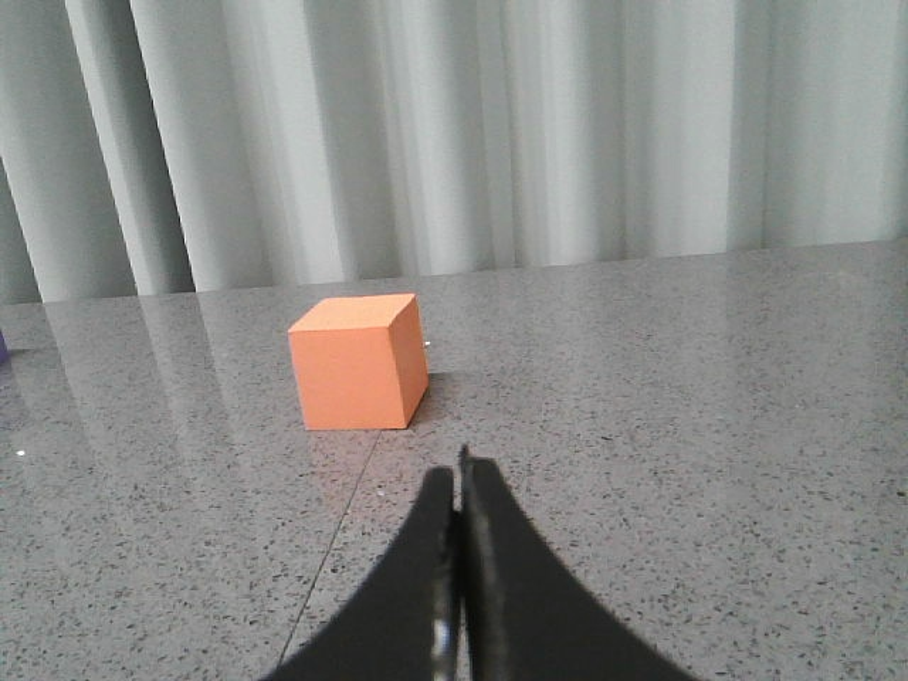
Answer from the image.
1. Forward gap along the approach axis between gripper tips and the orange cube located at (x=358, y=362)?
Around 25.5 centimetres forward.
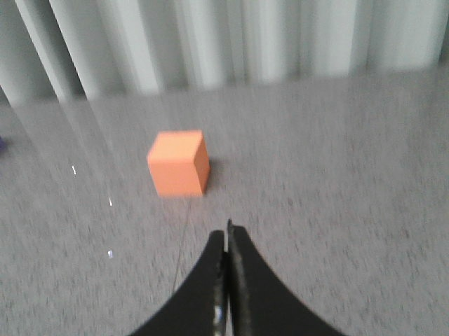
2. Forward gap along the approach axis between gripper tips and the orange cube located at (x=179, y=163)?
Around 28.9 centimetres forward.
